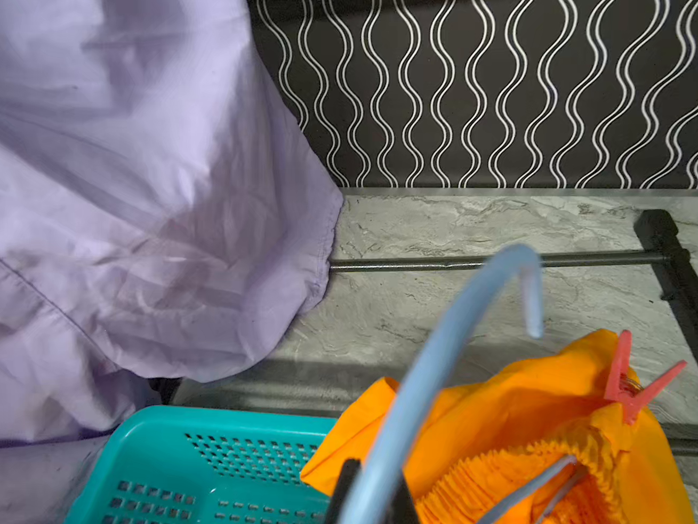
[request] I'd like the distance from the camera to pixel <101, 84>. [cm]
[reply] 20.8
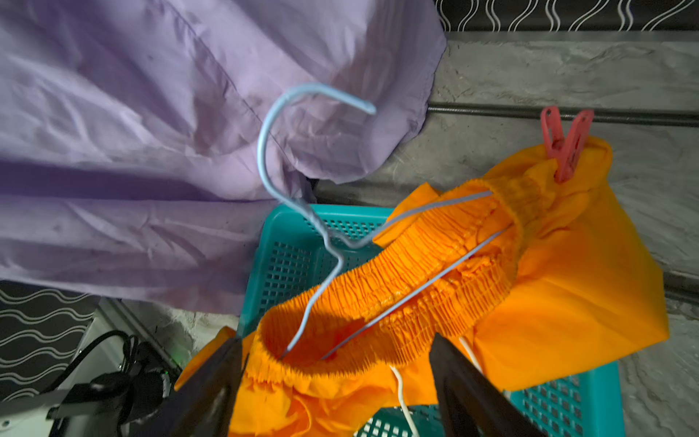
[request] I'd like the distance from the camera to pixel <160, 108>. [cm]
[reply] 15.2
